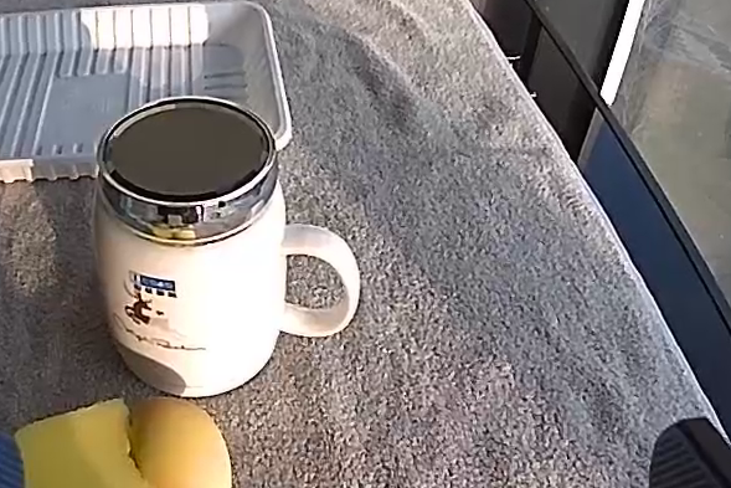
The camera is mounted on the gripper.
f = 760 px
[request] From the camera's view, which of right or left makes the statement 'the yellow sponge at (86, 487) lies to the ___ of the white mug' untrue?
[reply] right
[request] Which side of the white mug, right or left from the camera's view, can a gripper come in from sideways with no risk of bumping the yellow sponge?
[reply] right
[request] If this photo were printed across a two-page spread, which page would the white tray at (4, 94) be on, left or right?
[reply] left
